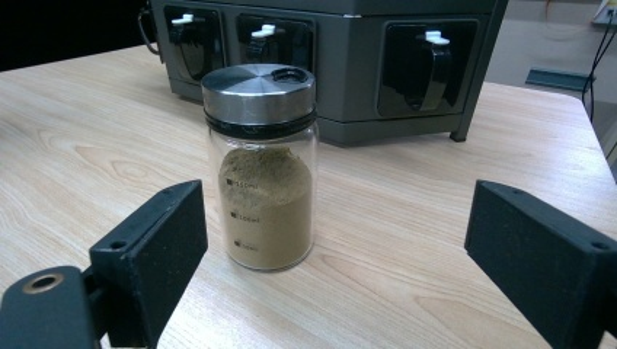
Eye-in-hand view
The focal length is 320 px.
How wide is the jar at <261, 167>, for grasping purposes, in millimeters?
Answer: roughly 53 millimeters
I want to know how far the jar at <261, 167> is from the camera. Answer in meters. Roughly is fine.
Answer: roughly 0.16 meters
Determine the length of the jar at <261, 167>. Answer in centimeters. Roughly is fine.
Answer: roughly 12 centimeters
